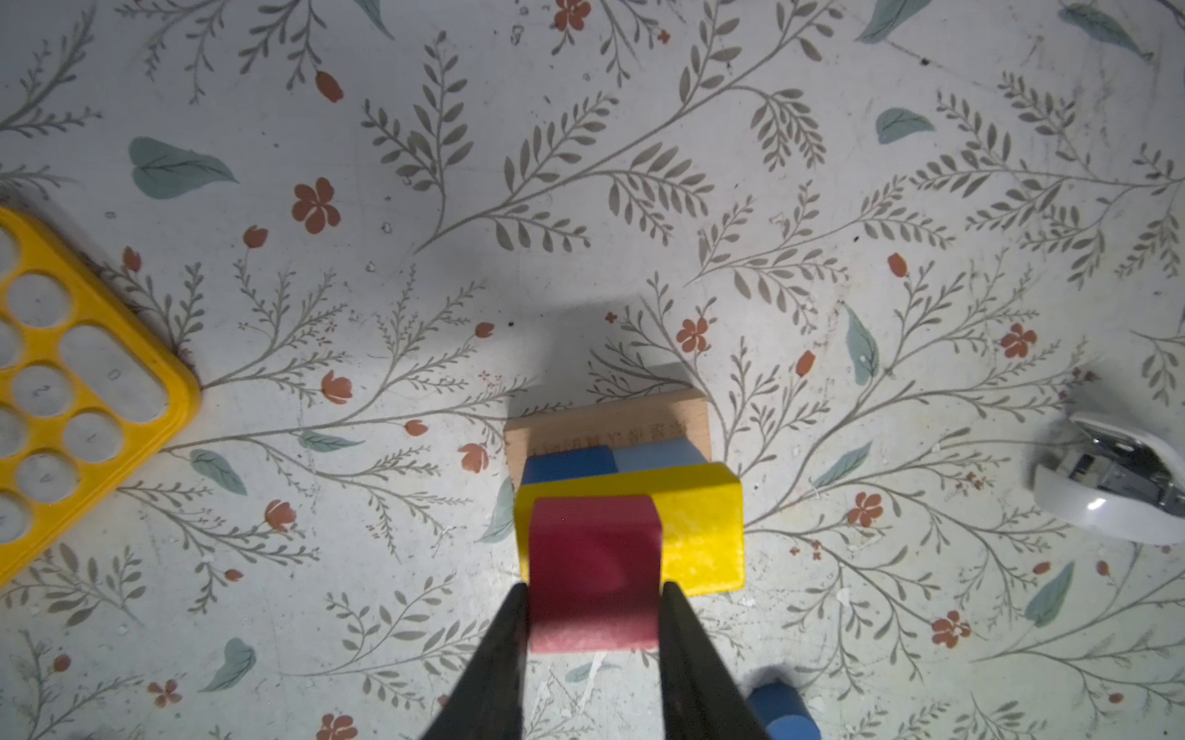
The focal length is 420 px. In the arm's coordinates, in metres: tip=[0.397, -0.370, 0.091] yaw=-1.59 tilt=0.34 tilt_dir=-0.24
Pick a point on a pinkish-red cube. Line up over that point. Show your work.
Pinkish-red cube: at (593, 563)
Spot straight below the gripper: (589, 611)
Offset right in the picture ~ 0.001 m
Offset up in the picture ~ 0.011 m
Picture right, in the arm's axes = (cos(yaw), sin(yaw)) = (cos(-1.59), sin(-1.59)) = (-0.019, -1.000)
Picture up, in the arm's axes = (-sin(yaw), cos(yaw)) = (1.000, -0.019)
Move = offset right * picture right + offset up * picture up = 0.001 * (-0.019, -1.000) + 0.011 * (1.000, -0.019) = (0.011, -0.001) m
Target = tip + move = (0.397, -0.370) + (0.011, -0.001) = (0.408, -0.371) m
Distance to move = sqrt(0.011**2 + (-0.001)**2) = 0.011 m
Lined up to begin with (within 0.02 m)? 0.011 < 0.02, so yes
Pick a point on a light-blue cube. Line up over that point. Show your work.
Light-blue cube: at (661, 455)
Spot straight below the gripper: (589, 611)
Offset right in the picture ~ 0.028 m
Offset up in the picture ~ 0.018 m
Picture right, in the arm's axes = (cos(yaw), sin(yaw)) = (cos(-1.59), sin(-1.59)) = (-0.019, -1.000)
Picture up, in the arm's axes = (-sin(yaw), cos(yaw)) = (1.000, -0.019)
Move = offset right * picture right + offset up * picture up = 0.028 * (-0.019, -1.000) + 0.018 * (1.000, -0.019) = (0.017, -0.028) m
Target = tip + move = (0.397, -0.370) + (0.017, -0.028) = (0.414, -0.398) m
Distance to move = sqrt(0.017**2 + (-0.028)**2) = 0.033 m
Lined up to begin with (within 0.02 m)? 0.033 >= 0.02, so no
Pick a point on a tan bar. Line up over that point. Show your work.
Tan bar: at (608, 427)
Spot straight below the gripper: (589, 611)
Offset right in the picture ~ 0.013 m
Offset up in the picture ~ 0.023 m
Picture right, in the arm's axes = (cos(yaw), sin(yaw)) = (cos(-1.59), sin(-1.59)) = (-0.019, -1.000)
Picture up, in the arm's axes = (-sin(yaw), cos(yaw)) = (1.000, -0.019)
Move = offset right * picture right + offset up * picture up = 0.013 * (-0.019, -1.000) + 0.023 * (1.000, -0.019) = (0.023, -0.013) m
Target = tip + move = (0.397, -0.370) + (0.023, -0.013) = (0.420, -0.383) m
Distance to move = sqrt(0.023**2 + (-0.013)**2) = 0.026 m
Lined up to begin with (within 0.02 m)? 0.026 >= 0.02, so no
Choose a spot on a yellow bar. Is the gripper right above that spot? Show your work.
Yellow bar: at (698, 532)
Spot straight below the gripper: (589, 611)
Offset right in the picture ~ 0.030 m
Offset up in the picture ~ 0.009 m
Picture right, in the arm's axes = (cos(yaw), sin(yaw)) = (cos(-1.59), sin(-1.59)) = (-0.019, -1.000)
Picture up, in the arm's axes = (-sin(yaw), cos(yaw)) = (1.000, -0.019)
Move = offset right * picture right + offset up * picture up = 0.030 * (-0.019, -1.000) + 0.009 * (1.000, -0.019) = (0.008, -0.030) m
Target = tip + move = (0.397, -0.370) + (0.008, -0.030) = (0.405, -0.400) m
Distance to move = sqrt(0.008**2 + (-0.030)**2) = 0.031 m
Lined up (within 0.02 m)? 0.031 >= 0.02, so no
